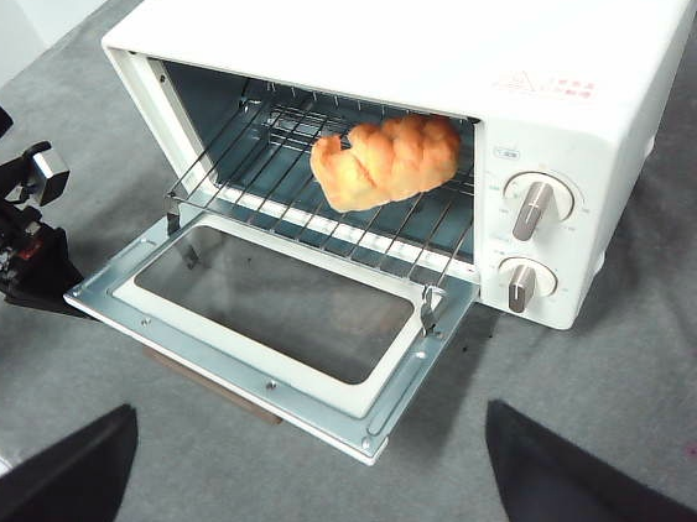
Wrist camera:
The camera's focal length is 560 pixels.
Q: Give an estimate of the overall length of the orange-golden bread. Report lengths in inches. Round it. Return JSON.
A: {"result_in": 4}
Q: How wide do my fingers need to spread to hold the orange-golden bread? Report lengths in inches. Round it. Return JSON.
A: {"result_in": 2}
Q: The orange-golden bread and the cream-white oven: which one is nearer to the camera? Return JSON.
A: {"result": "cream-white oven"}
